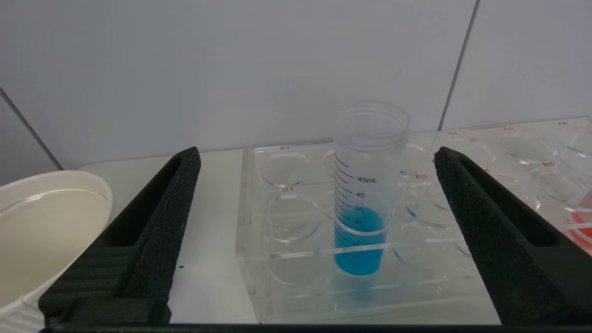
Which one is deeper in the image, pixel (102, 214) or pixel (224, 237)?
Pixel (224, 237)
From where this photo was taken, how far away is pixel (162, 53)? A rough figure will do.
Approx. 245 mm
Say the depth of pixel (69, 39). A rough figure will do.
Approx. 233 mm
